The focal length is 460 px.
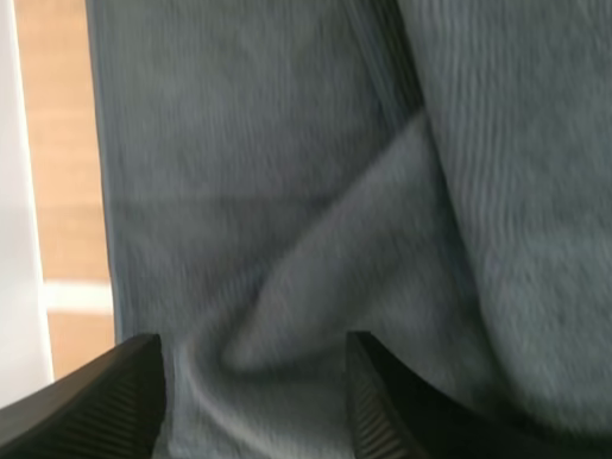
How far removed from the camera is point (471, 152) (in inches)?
5.14

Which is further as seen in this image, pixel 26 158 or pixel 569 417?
pixel 26 158

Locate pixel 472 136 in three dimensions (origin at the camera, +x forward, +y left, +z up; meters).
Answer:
(0.130, -0.046, 0.026)

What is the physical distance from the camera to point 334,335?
0.144 metres

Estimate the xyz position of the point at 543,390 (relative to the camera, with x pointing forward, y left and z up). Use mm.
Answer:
(137, -71, -48)

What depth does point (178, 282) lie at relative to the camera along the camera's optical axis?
16.9cm

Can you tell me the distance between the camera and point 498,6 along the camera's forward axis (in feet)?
0.402

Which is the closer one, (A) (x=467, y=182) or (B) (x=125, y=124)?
(A) (x=467, y=182)

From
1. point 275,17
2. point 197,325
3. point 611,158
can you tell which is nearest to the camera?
point 611,158

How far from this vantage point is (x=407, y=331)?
151 millimetres

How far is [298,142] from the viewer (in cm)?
15.0

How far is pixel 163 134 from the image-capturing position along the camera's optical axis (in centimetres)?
16.1

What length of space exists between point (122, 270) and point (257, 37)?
0.097 m

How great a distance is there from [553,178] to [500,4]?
4.9 centimetres

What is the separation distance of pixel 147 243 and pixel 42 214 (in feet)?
0.170

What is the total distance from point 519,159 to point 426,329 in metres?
0.060

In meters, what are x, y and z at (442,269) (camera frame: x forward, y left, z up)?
(0.146, -0.043, -0.013)

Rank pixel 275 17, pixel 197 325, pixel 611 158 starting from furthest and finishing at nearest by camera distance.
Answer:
pixel 197 325
pixel 275 17
pixel 611 158

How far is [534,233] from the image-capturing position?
5.14 inches

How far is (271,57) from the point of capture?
0.486 ft

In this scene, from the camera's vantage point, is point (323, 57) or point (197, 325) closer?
point (323, 57)

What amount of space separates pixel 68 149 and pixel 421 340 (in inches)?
5.81
